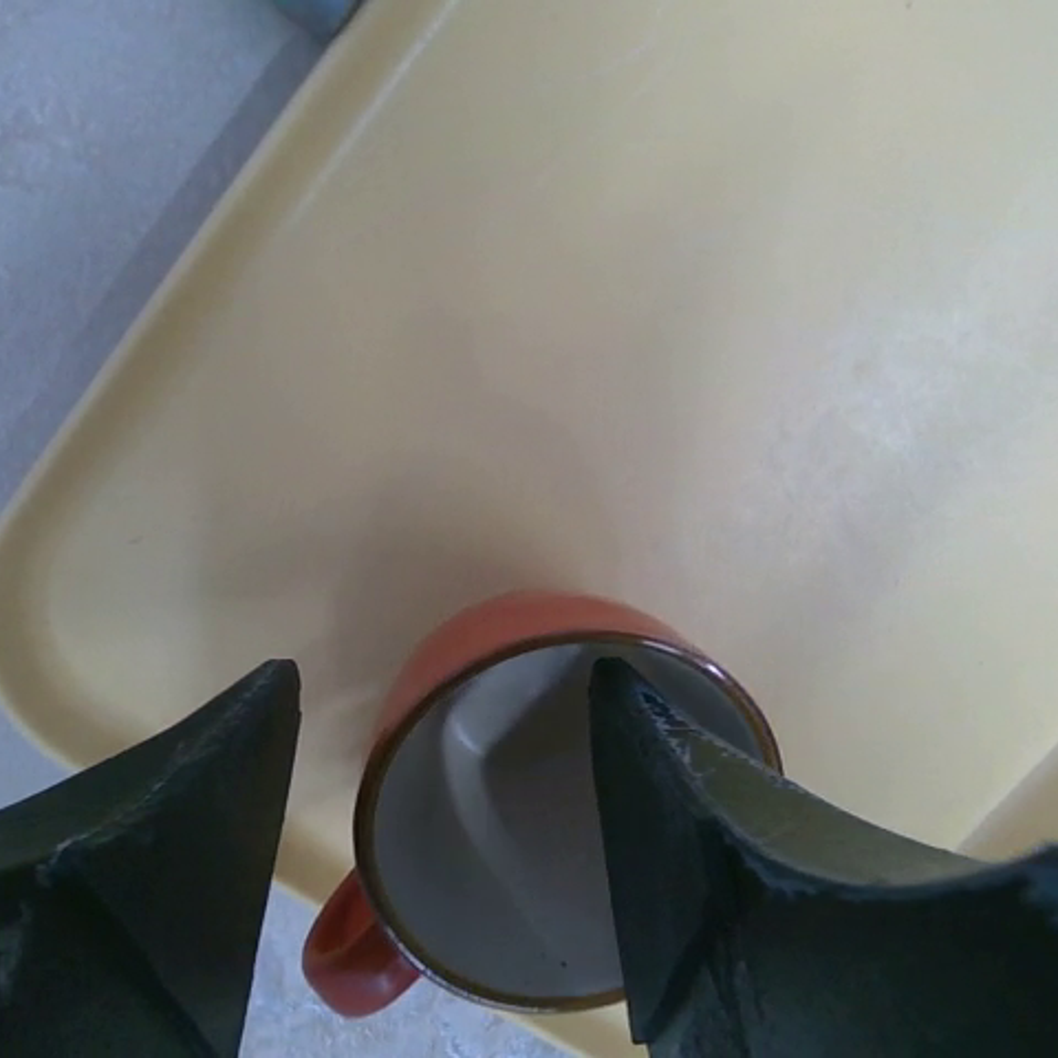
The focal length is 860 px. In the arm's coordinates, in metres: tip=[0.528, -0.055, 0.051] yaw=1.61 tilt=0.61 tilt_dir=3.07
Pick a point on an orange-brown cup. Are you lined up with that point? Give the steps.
Orange-brown cup: at (364, 948)
Spot straight below the gripper: (440, 639)
Error right in the image ≈ -0.015 m
Error up in the image ≈ -0.040 m
Image right, in the arm's axes = (cos(yaw), sin(yaw)) = (cos(1.61), sin(1.61)) = (-0.039, 0.999)
Image up, in the arm's axes = (-sin(yaw), cos(yaw)) = (-0.999, -0.039)
Move = error right · image right + error up · image up = -0.015 · (-0.039, 0.999) + (-0.040) · (-0.999, -0.039) = (0.041, -0.013) m
Goal = tip + move = (0.528, -0.055) + (0.041, -0.013) = (0.569, -0.068) m
Distance to move = √(0.041² + (-0.013)²) = 0.043 m
Lined up (within 0.02 m)? 0.043 ≥ 0.02, so no
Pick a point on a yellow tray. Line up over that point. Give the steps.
Yellow tray: at (752, 320)
Spot straight below the gripper: (440, 639)
Error right in the image ≈ 0.060 m
Error up in the image ≈ 0.062 m
Image right, in the arm's axes = (cos(yaw), sin(yaw)) = (cos(1.61), sin(1.61)) = (-0.039, 0.999)
Image up, in the arm's axes = (-sin(yaw), cos(yaw)) = (-0.999, -0.039)
Move = error right · image right + error up · image up = 0.060 · (-0.039, 0.999) + 0.062 · (-0.999, -0.039) = (-0.064, 0.058) m
Goal = tip + move = (0.528, -0.055) + (-0.064, 0.058) = (0.464, 0.003) m
Distance to move = √((-0.064)² + 0.058²) = 0.086 m
Lined up before moving (within 0.02 m)? 0.086 ≥ 0.02, so no
